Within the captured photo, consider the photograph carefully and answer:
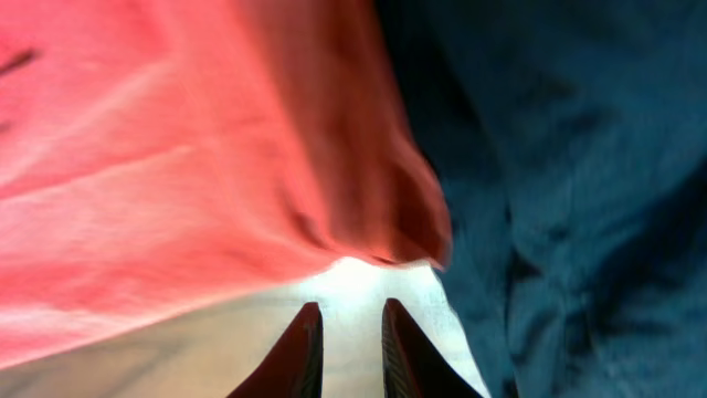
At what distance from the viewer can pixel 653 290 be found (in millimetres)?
121

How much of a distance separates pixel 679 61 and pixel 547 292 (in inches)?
3.56

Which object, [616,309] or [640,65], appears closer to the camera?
[640,65]

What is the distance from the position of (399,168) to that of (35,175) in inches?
6.13

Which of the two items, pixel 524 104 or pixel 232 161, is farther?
pixel 232 161

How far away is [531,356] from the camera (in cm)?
15.9

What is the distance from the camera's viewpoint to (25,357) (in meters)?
0.210

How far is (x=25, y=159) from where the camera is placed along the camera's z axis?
151 mm

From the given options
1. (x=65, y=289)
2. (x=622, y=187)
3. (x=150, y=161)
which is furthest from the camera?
(x=65, y=289)

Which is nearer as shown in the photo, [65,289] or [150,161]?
[150,161]

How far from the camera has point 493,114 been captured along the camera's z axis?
10.3 centimetres

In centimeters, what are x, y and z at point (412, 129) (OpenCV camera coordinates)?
(2.1, -2.2, 11.8)

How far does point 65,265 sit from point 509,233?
200mm

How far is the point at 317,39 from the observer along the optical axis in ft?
0.358

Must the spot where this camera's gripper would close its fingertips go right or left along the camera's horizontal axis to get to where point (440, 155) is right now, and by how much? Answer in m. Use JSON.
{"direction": "right", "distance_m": 0.029}

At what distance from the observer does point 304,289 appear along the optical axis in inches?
6.87

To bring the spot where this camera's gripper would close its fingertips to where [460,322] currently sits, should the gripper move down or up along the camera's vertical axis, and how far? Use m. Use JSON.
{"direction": "down", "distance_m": 0.025}

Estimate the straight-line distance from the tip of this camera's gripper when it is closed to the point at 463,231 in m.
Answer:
0.057

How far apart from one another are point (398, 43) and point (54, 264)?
7.34 inches

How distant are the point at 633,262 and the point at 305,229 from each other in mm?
122

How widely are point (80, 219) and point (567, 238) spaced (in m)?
0.202

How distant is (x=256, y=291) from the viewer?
177 millimetres

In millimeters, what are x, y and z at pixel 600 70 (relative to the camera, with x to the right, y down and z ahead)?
(71, -36, 100)

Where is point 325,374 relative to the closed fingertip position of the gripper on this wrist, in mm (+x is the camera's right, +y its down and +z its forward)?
(-14, 65, 107)

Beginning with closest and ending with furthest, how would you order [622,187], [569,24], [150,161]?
[569,24] → [622,187] → [150,161]

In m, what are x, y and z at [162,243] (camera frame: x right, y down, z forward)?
(-0.084, 0.021, 0.160)

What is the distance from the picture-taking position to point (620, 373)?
134 millimetres
